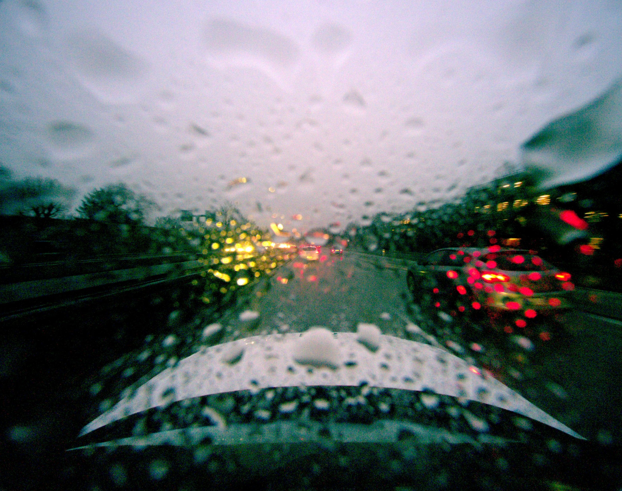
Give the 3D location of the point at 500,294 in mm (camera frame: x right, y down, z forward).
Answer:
(3037, 808, 3808)

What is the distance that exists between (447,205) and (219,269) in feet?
151

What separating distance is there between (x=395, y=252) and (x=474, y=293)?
33869 mm

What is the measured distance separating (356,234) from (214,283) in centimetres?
5644

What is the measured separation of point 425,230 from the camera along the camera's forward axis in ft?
156

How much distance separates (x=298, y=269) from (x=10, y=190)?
4179 cm

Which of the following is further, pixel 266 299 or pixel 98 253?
pixel 98 253

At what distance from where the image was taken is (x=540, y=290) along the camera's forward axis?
358 centimetres

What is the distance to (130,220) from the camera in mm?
43592

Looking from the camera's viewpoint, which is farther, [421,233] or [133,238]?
[421,233]

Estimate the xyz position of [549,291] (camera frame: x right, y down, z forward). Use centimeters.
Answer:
(357, 72, 355)

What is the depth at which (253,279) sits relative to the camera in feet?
34.1

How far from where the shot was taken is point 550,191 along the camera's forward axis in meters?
25.4

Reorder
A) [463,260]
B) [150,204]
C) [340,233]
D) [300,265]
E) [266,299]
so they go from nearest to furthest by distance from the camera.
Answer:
1. [463,260]
2. [266,299]
3. [300,265]
4. [150,204]
5. [340,233]

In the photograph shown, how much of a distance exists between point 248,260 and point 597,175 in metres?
31.7

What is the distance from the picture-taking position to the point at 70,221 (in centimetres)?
3065

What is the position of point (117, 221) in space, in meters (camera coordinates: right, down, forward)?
(-34.76, -3.94, 40.89)

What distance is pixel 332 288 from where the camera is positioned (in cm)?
825

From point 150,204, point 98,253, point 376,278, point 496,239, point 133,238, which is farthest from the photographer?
point 150,204

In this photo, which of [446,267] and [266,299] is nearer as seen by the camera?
[446,267]

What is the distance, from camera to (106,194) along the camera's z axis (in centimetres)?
3801

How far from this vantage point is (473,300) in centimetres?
447

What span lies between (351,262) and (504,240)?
3481 cm
